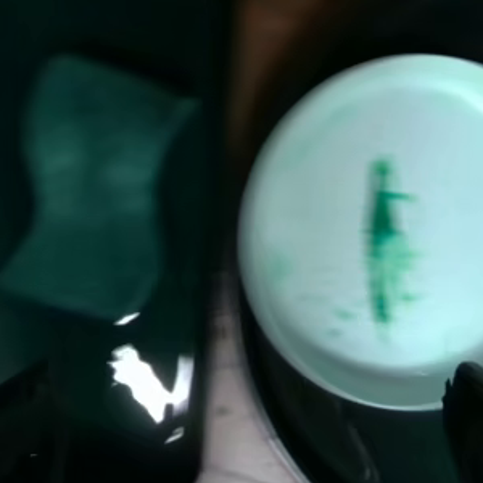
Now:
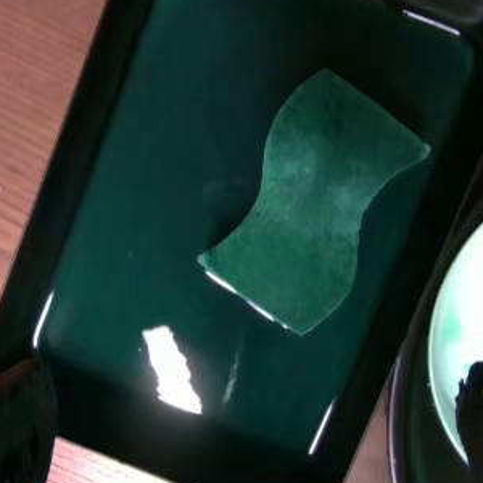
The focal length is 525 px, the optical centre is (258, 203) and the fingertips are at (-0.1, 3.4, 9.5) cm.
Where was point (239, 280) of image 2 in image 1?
[43, 288]
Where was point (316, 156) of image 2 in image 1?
[76, 144]
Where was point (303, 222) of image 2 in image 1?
[87, 212]
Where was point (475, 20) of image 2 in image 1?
out of view
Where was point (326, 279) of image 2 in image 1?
[129, 260]
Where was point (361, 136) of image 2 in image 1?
[114, 109]
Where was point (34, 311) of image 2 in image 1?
out of view
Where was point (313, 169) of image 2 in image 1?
[77, 158]
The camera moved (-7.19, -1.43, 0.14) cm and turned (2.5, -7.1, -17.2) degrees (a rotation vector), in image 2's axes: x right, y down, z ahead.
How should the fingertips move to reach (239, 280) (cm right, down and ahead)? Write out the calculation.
Same point in image 1: (43, 288)
Lens distortion: small
Corrected for the turn = (43, 288) rotated by (-2.5, 7.1, 17.2) degrees = (96, 252)
Disparity in x = 96 - 239 = -143 px
Pixels from centre = 96 - 258 = -162 px
Depth = (focal length · move right - pixels from centre · move ahead) / disparity = (525 · (-7.19) - (-162) · 0.14) / (-143) = (-3774.75 - (-22.68)) / (-143) = -3752.07 / (-143) = 26.2 cm
Right of the camera = (x - centre x) · depth / focal length = (239 - 258) · 26.2 / 525 = -0.9 cm
Down from the camera = (y - centre y) · depth / focal length = (280 - 203) · 26.2 / 525 = 3.8 cm
From the fingertips = (right, down, depth) - fingertips = (-0.9, 3.8, 26.2) - (-0.1, 3.4, 9.5) = (-0.8, 0.4, 16.7) cm
Is that point where the fingertips would close? no
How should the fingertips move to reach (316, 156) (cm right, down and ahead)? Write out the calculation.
Same point in image 1: (76, 144)
Lens distortion: small
Corrected for the turn = (76, 144) rotated by (-2.5, 7.1, 17.2) degrees = (167, 129)
Disparity in x = 167 - 316 = -149 px
Pixels from centre = 167 - 258 = -91 px
Depth = (focal length · move right - pixels from centre · move ahead) / disparity = (525 · (-7.19) - (-91) · 0.14) / (-149) = (-3774.75 - (-12.74)) / (-149) = -3762.01 / (-149) = 25.2 cm
Right of the camera = (x - centre x) · depth / focal length = (316 - 258) · 25.2 / 525 = 2.8 cm
Down from the camera = (y - centre y) · depth / focal length = (156 - 203) · 25.2 / 525 = -2.3 cm
From the fingertips = (right, down, depth) - fingertips = (2.8, -2.3, 25.2) - (-0.1, 3.4, 9.5) = (2.9, -5.7, 15.7) cm
Is that point where the fingertips would close? no
